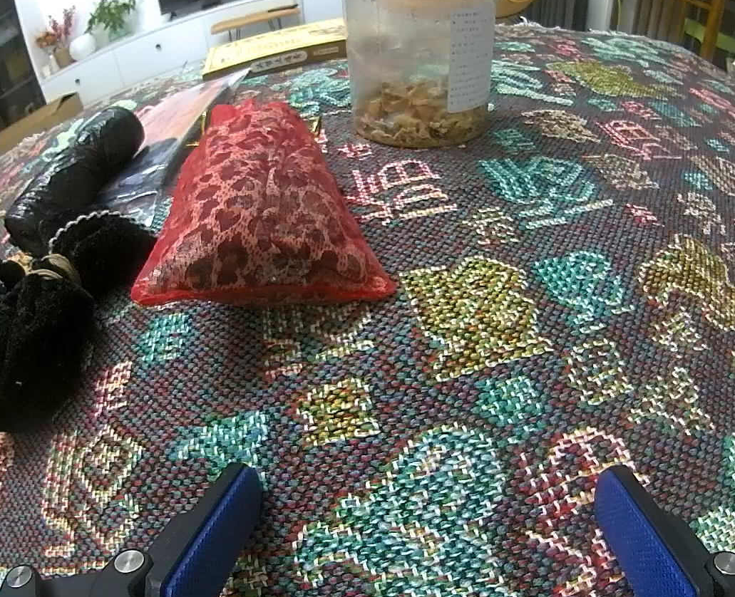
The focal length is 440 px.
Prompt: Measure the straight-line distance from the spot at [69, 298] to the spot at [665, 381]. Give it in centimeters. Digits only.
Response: 22.1

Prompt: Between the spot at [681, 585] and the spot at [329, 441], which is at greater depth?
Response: spot at [329, 441]

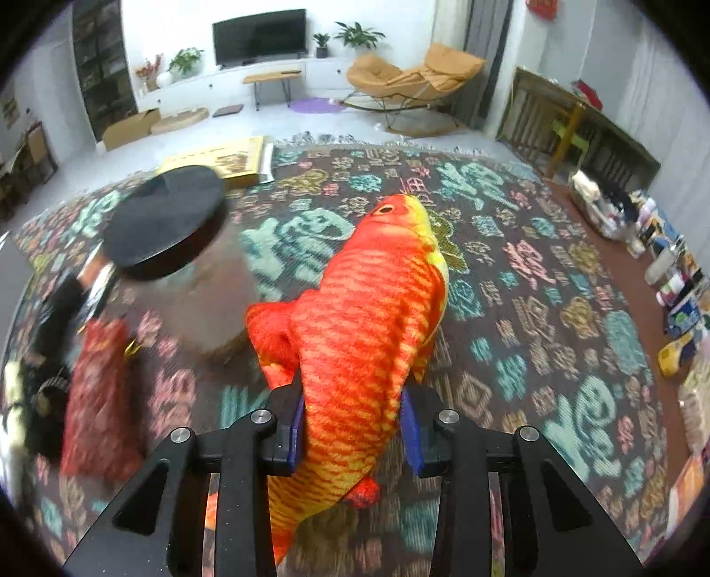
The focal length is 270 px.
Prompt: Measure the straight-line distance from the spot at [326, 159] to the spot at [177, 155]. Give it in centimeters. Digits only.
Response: 24.0

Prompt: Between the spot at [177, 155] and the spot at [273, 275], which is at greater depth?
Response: spot at [177, 155]

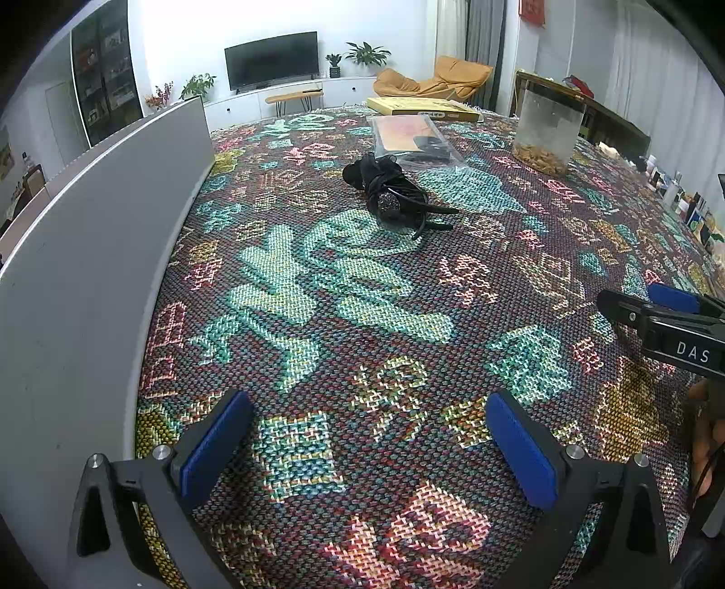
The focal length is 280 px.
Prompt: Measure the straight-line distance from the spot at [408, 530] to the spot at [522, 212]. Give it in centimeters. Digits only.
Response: 24.1

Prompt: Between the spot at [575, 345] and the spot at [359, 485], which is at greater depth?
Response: spot at [575, 345]

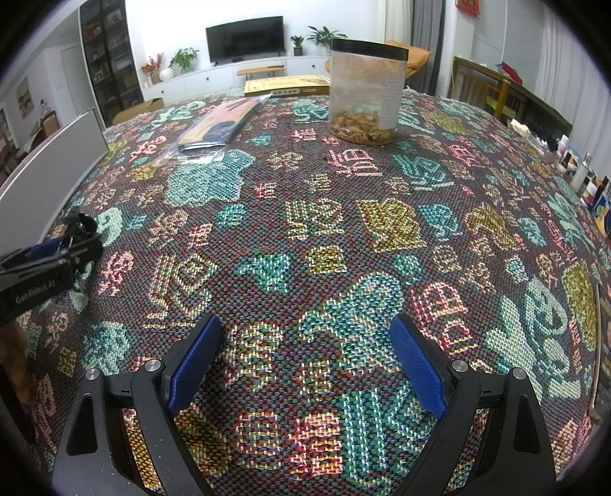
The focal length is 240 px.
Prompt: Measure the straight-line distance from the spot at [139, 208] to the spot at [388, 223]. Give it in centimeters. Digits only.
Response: 21.8

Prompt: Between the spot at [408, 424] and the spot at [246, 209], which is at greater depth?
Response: spot at [246, 209]

